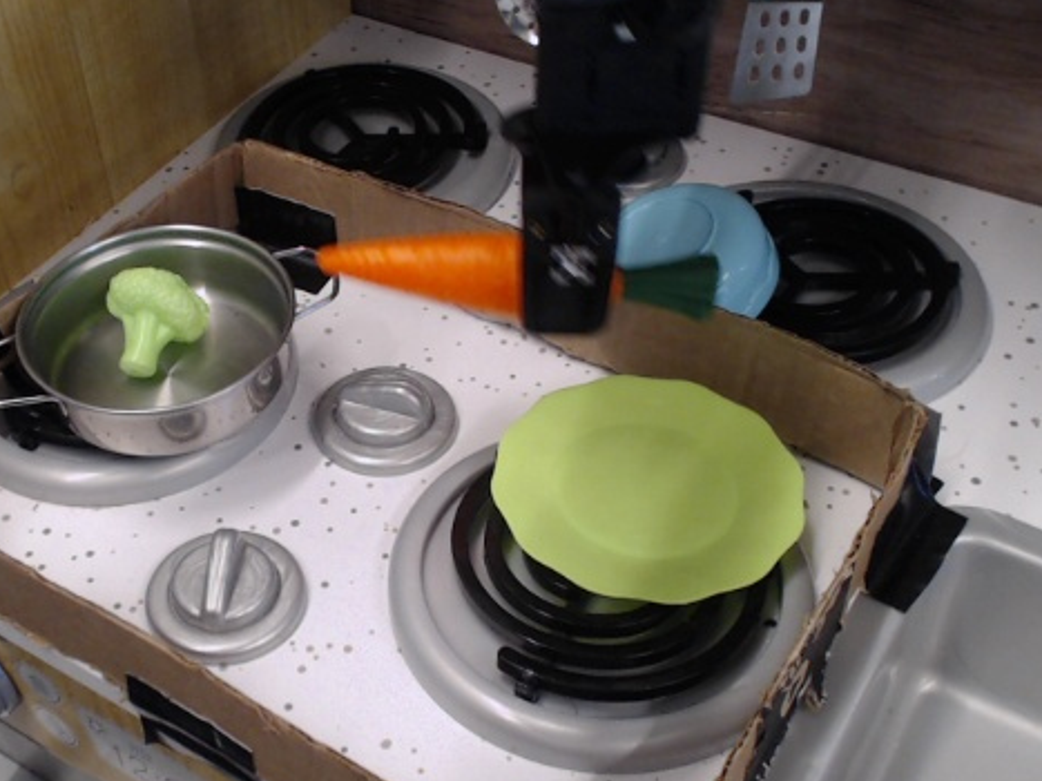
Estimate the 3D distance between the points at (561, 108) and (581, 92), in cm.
0.7
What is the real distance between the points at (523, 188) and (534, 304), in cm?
4.8
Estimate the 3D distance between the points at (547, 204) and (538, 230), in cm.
0.8
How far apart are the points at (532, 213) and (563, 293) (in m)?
0.036
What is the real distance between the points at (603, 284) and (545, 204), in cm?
3.7
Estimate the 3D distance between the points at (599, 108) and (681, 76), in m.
0.024
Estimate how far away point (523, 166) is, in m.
0.434
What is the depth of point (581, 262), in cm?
37.7
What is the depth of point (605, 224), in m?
0.389
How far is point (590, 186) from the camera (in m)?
0.366
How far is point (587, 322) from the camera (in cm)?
42.2
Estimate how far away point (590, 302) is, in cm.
41.7
